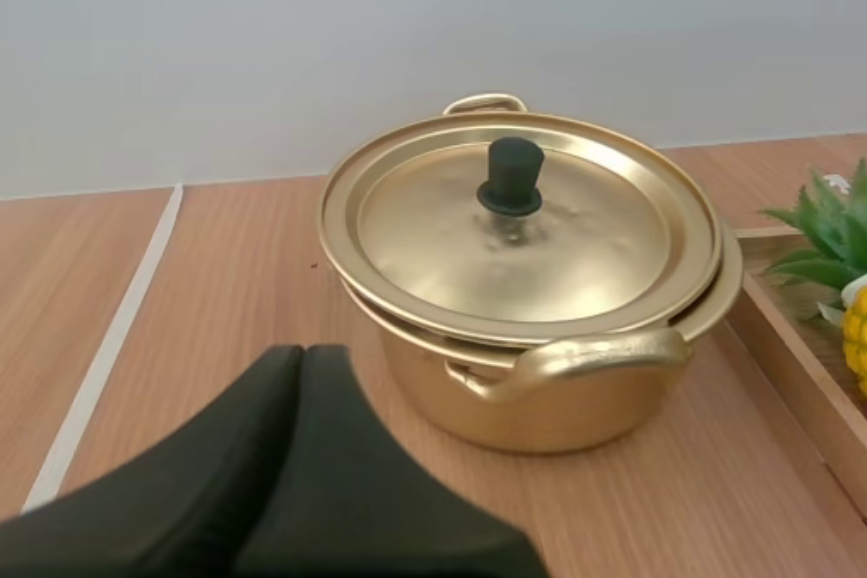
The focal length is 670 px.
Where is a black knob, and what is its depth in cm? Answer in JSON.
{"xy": [508, 195], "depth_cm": 27.9}
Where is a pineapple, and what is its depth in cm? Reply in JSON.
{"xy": [859, 257], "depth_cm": 28.3}
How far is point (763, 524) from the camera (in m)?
0.240
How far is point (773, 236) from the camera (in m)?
0.349
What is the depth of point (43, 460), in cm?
28.6
